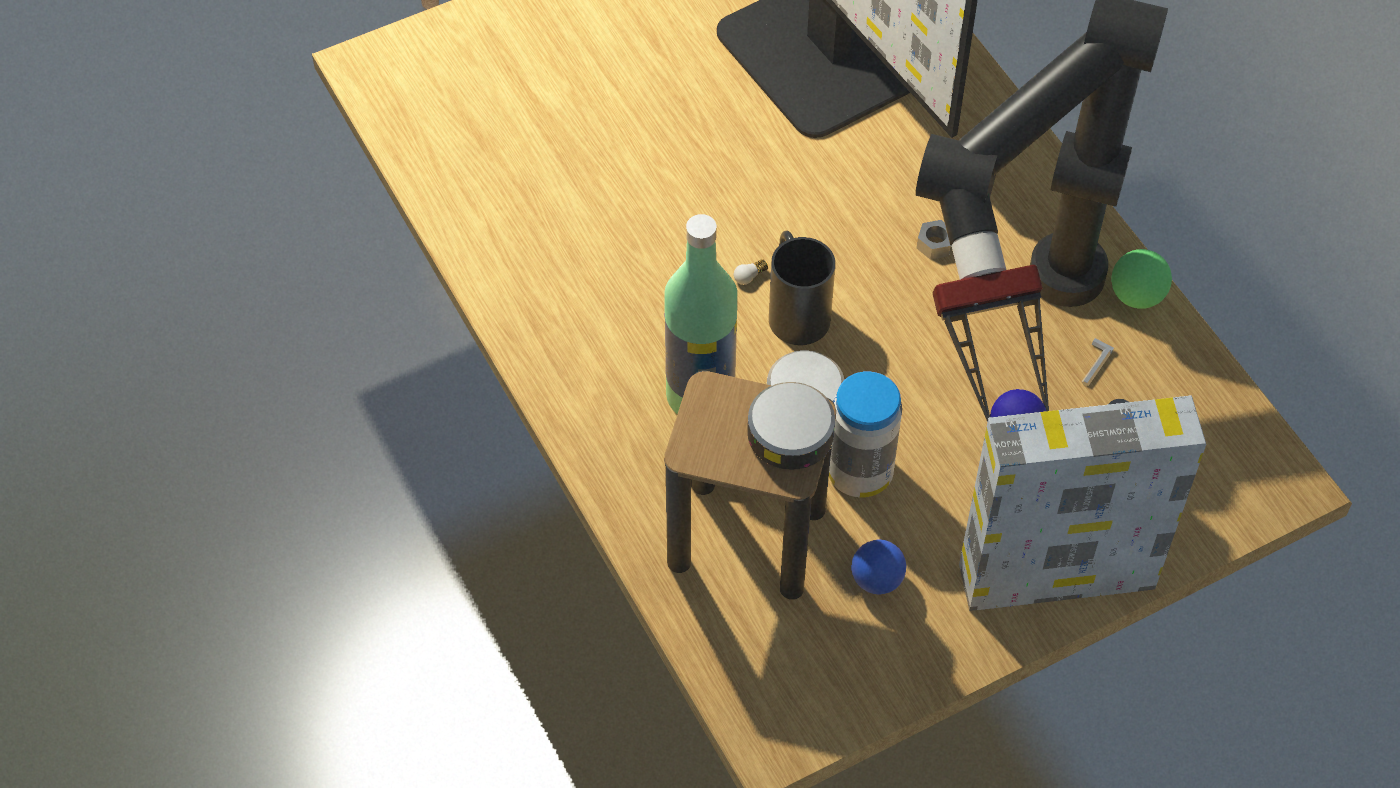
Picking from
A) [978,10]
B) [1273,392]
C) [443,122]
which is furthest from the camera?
[978,10]

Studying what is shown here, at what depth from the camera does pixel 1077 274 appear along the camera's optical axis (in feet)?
8.396

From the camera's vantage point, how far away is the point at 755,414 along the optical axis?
2221 mm

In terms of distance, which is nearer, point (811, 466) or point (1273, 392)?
point (811, 466)

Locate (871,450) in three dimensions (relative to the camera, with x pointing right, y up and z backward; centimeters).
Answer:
(17.7, -5.8, -236.0)

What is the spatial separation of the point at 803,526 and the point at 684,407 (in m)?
0.167

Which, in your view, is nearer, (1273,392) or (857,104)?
(857,104)

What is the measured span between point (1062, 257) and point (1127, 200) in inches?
38.45

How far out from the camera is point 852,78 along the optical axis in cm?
275.7

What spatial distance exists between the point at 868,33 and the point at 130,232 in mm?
1340

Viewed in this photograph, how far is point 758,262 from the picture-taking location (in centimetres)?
259.6

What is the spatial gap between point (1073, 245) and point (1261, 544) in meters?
0.384

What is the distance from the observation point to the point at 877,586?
2.345m

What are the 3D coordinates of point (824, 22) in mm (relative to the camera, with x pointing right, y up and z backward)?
(149, 445, -2734)

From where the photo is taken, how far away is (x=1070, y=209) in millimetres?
2471

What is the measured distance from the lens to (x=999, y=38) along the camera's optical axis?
11.989 feet

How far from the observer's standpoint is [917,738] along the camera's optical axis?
298.3cm
